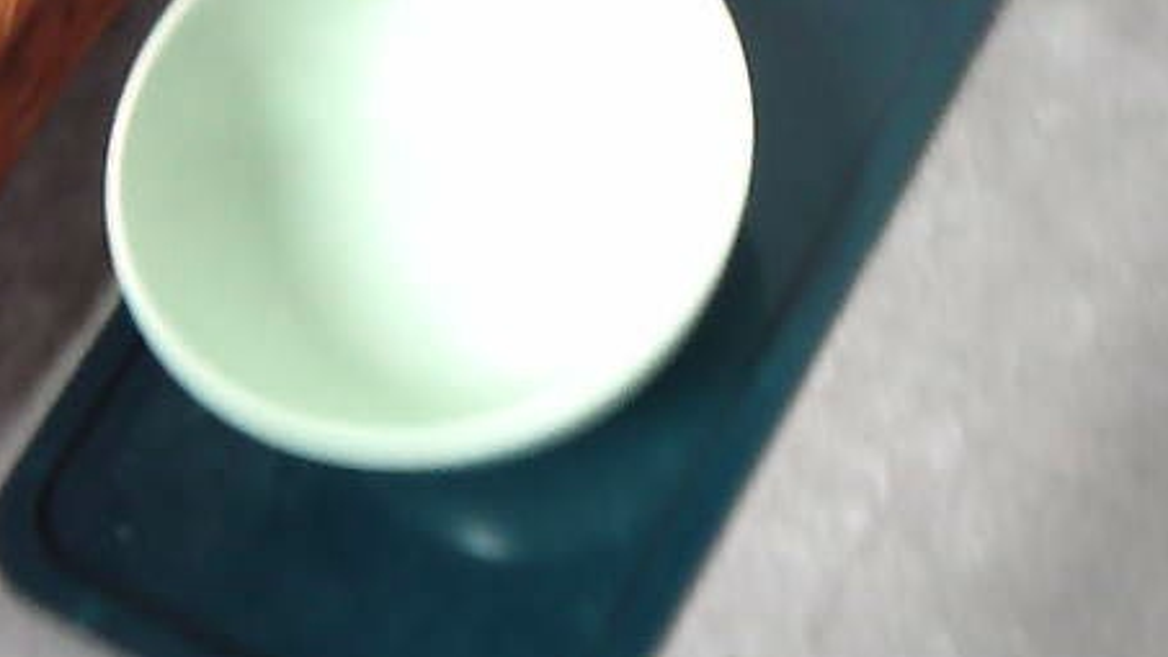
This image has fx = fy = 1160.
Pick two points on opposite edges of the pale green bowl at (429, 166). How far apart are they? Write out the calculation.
True size ≈ 13.0 cm
Edges: (107, 170), (749, 170)
Apparent size = 749 - 107 = 642 px
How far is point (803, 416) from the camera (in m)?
0.28
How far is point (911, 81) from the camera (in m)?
0.29
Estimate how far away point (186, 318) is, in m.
0.24
